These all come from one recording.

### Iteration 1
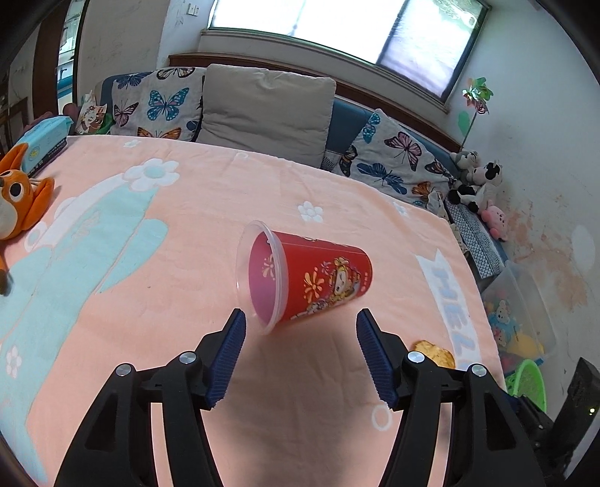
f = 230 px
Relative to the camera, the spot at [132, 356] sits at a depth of 14.4 centimetres.
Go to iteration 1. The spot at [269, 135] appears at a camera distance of 88.4 centimetres.
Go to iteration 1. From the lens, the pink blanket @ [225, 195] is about 30.2 centimetres away.

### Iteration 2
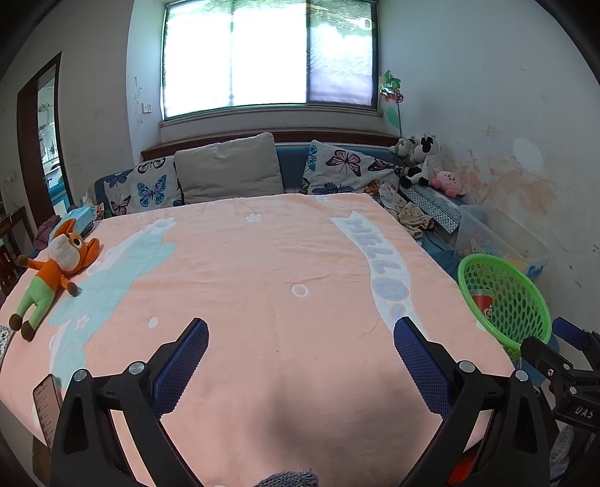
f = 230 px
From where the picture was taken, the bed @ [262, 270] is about 38.5 centimetres away.
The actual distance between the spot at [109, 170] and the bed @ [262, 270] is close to 169.5 centimetres.
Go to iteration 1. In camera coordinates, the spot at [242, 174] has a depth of 34.3 centimetres.
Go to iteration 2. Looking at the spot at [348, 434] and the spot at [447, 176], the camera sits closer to the spot at [348, 434].
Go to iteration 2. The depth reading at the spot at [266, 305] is 31.9 centimetres.
